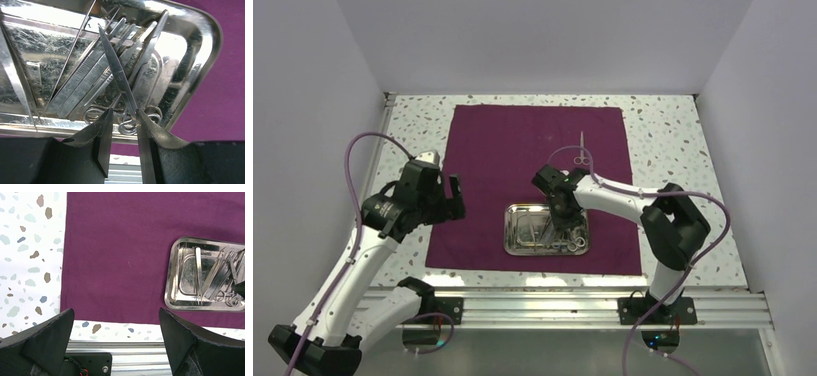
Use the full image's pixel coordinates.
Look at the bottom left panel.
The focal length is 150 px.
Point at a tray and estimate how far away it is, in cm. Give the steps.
Pixel: (170, 287)
Endpoints: (204, 310), (206, 239)
Size in pixels = sqrt((206 - 204)**2 + (310 - 239)**2) = 71 px
Physical size ~ 16.5 cm
Distance = focal length * physical size / size in pixels = 150 * 16.5 / 71 = 34.9 cm
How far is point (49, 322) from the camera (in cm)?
10.5
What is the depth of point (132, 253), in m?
0.308
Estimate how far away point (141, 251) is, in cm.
31.0
